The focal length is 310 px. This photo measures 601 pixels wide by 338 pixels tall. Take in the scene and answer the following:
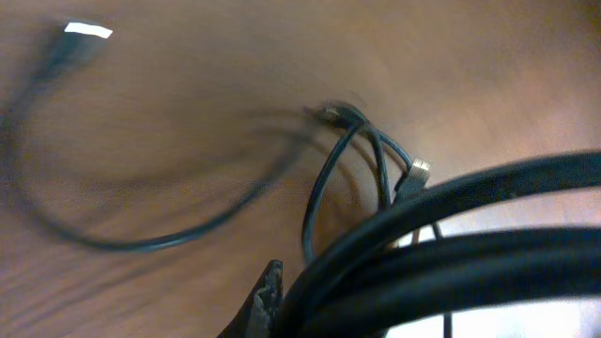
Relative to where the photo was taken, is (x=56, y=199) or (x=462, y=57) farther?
(x=462, y=57)

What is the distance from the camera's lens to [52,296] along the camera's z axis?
0.154 m

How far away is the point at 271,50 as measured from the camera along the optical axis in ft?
0.777

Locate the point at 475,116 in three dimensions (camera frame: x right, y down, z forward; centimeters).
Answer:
(18.8, -5.7, 32.7)

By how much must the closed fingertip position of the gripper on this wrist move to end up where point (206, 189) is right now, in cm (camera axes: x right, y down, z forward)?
(-6.0, -2.1, 10.0)

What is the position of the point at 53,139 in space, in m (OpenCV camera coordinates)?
(-0.138, -0.017, 0.167)

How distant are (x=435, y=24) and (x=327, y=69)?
0.534 feet

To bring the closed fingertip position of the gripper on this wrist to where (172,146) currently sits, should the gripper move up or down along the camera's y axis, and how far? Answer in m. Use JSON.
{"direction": "up", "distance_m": 0.048}

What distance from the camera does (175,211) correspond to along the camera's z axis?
7.29 inches

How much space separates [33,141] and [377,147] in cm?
23.1

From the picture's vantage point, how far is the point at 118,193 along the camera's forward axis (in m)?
0.175

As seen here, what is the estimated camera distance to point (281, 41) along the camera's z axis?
0.795ft

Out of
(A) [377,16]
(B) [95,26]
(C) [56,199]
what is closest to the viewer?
(C) [56,199]

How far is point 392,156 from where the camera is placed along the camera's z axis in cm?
26.6

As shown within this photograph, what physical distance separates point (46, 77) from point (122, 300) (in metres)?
0.133

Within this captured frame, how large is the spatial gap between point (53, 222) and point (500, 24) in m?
0.496

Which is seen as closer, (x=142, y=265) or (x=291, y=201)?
(x=142, y=265)

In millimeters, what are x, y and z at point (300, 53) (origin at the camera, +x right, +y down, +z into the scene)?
(0, -95, 248)

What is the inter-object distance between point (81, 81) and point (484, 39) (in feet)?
1.346

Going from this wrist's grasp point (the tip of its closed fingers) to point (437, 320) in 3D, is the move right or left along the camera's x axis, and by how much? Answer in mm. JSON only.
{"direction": "right", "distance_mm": 113}

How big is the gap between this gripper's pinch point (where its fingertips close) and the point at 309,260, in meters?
0.124

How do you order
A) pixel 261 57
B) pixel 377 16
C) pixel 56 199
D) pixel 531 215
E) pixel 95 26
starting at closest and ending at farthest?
pixel 56 199 < pixel 95 26 < pixel 261 57 < pixel 377 16 < pixel 531 215

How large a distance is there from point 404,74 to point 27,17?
0.928ft

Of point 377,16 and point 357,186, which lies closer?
point 357,186

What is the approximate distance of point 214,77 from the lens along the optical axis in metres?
0.213

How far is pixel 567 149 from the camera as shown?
39.5 centimetres

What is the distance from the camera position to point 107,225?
169 mm
